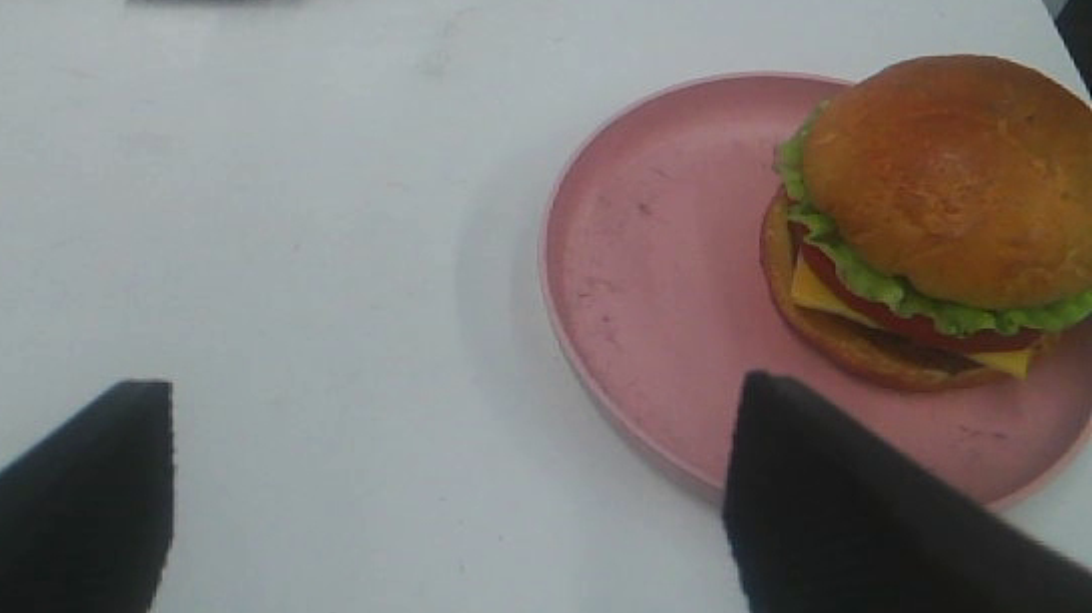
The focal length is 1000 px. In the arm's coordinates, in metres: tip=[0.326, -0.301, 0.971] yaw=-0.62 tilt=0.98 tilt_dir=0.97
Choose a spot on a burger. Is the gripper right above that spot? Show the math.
Burger: pixel (942, 217)
Where the gripper would land: below the image
Error right in the image ~ 0.155 m
Error up in the image ~ 0.129 m
Image right, in the arm's axes = (cos(yaw), sin(yaw)) = (cos(-0.62), sin(-0.62)) = (0.814, -0.581)
Image up, in the arm's axes = (-sin(yaw), cos(yaw)) = (0.581, 0.814)
Move = error right * image right + error up * image up = 0.155 * (0.814, -0.581) + 0.129 * (0.581, 0.814) = (0.201, 0.015) m
New position = tip + move = (0.326, -0.301) + (0.201, 0.015) = (0.527, -0.286) m
Length of the move = sqrt(0.201**2 + 0.015**2) = 0.202 m
Lined up (within 0.02 m)? 0.202 >= 0.02, so no
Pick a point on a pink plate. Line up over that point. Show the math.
Pink plate: pixel (662, 267)
Where the gripper would land: below the image
Error right in the image ~ 0.089 m
Error up in the image ~ 0.169 m
Image right, in the arm's axes = (cos(yaw), sin(yaw)) = (cos(-0.62), sin(-0.62)) = (0.814, -0.581)
Image up, in the arm's axes = (-sin(yaw), cos(yaw)) = (0.581, 0.814)
Move = error right * image right + error up * image up = 0.089 * (0.814, -0.581) + 0.169 * (0.581, 0.814) = (0.171, 0.086) m
New position = tip + move = (0.326, -0.301) + (0.171, 0.086) = (0.497, -0.215) m
Length of the move = sqrt(0.171**2 + 0.086**2) = 0.191 m
Lined up before the move (within 0.02 m)? 0.191 >= 0.02, so no
